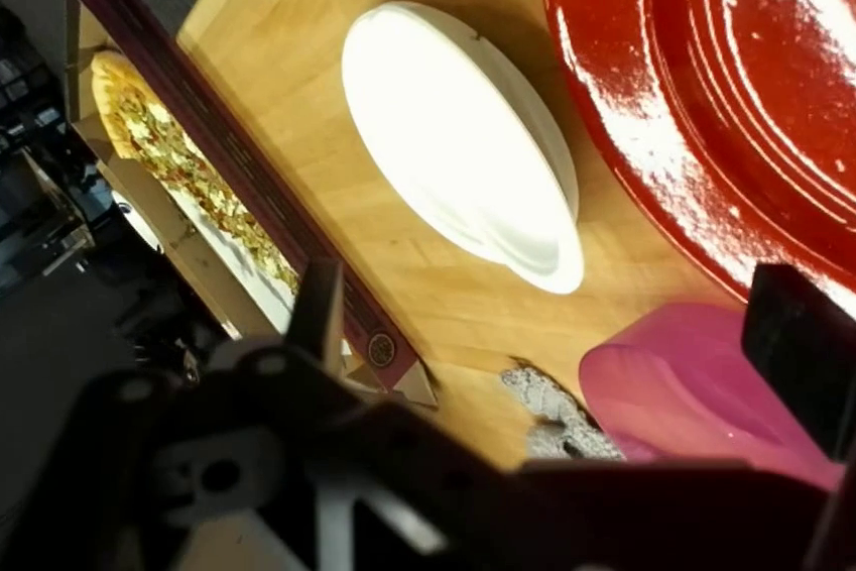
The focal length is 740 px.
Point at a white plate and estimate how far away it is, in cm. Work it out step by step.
Location: (456, 128)
Endpoints: (359, 18), (582, 275)
Apparent size = √((582 - 359)² + (275 - 18)²) = 340 px
Physical size ≈ 16.1 cm
Depth = focal length × physical size / apparent size = 740 × 16.1 / 340 = 35.0 cm
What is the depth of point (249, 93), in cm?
57.6
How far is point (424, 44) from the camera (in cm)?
34.3
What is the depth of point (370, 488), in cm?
8.5
